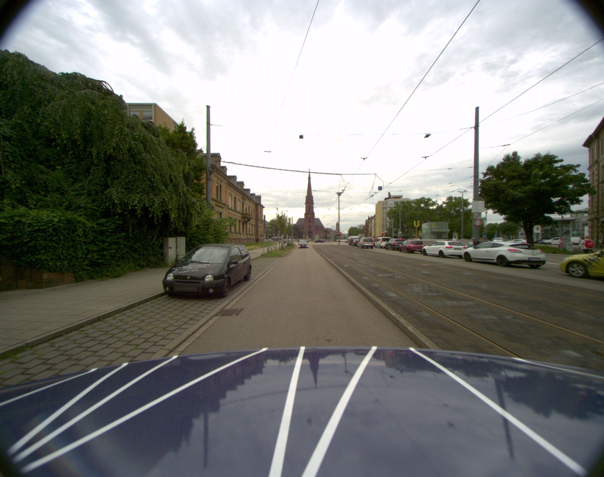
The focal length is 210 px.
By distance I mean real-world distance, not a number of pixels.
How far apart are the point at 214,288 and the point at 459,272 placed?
10.4 m

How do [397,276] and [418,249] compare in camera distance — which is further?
[418,249]

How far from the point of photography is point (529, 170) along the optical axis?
24.4 metres

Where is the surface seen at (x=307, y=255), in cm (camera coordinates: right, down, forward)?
(41, 148, 2139)

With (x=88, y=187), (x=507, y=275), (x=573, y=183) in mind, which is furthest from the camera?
(x=573, y=183)

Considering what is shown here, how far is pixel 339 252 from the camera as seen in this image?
78.2 ft

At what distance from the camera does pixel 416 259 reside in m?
15.9

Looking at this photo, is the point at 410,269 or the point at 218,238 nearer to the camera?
the point at 410,269

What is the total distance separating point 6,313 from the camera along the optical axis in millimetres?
4304

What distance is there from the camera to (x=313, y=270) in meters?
11.4

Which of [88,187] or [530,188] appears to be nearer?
[88,187]

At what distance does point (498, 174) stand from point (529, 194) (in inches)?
198

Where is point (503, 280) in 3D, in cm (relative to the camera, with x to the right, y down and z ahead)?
(742, 146, 787)

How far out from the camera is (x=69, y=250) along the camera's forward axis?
610 cm

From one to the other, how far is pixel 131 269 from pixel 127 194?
9.64 feet

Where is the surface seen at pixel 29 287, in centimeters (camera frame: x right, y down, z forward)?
(-722, 122, 559)

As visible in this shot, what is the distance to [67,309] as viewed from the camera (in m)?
4.63

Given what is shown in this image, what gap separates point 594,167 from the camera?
29.5 metres

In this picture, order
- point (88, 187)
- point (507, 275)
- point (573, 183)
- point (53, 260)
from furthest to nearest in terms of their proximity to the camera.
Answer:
point (573, 183)
point (507, 275)
point (88, 187)
point (53, 260)

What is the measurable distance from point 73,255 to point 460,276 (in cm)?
1342

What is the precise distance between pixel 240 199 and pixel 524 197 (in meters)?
41.4

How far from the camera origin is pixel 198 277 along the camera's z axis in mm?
6327

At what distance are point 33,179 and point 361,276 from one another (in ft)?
38.1
